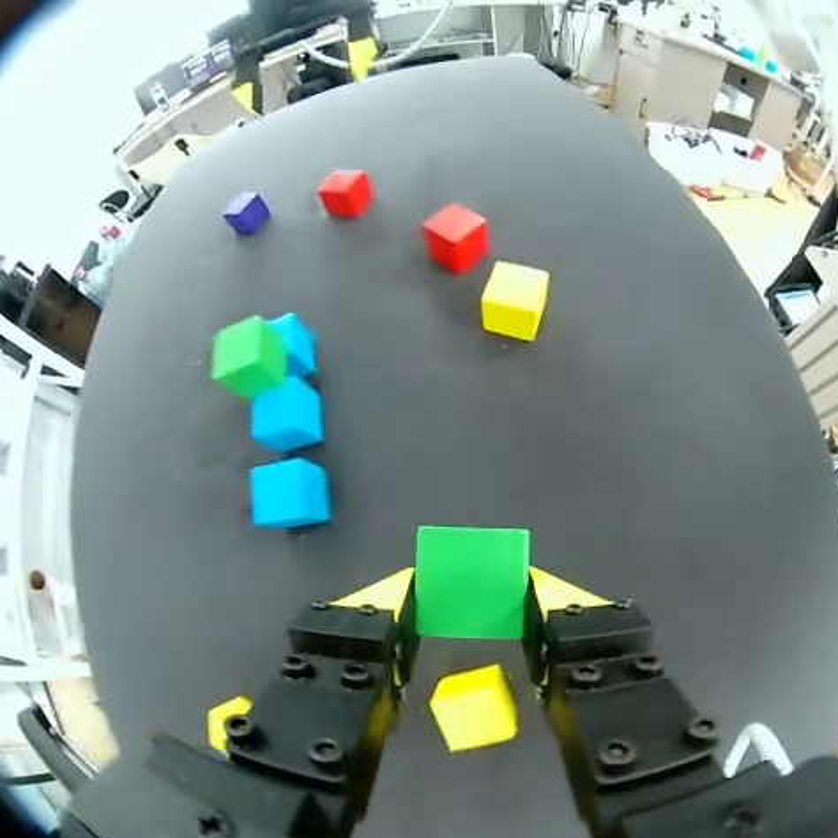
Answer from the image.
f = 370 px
(1) If the yellow cube at (513, 301) tows the blue cube at (289, 487) behind it, which way is the pair heading in the image, right or left?
Solution: right
(2) Between saying the blue cube at (289, 487) is on the photo's right and saying it is on the photo's left, which is accurate, the first or the second?
Solution: the second
(3) If depth keying removed only the more distant of the green cube at (471, 570) and the yellow cube at (513, 301), would the yellow cube at (513, 301) stay in the picture?
Solution: no
(4) If the yellow cube at (513, 301) gets picked up only if it is not closer to the camera than the green cube at (471, 570), does the yellow cube at (513, 301) get picked up?
Solution: yes
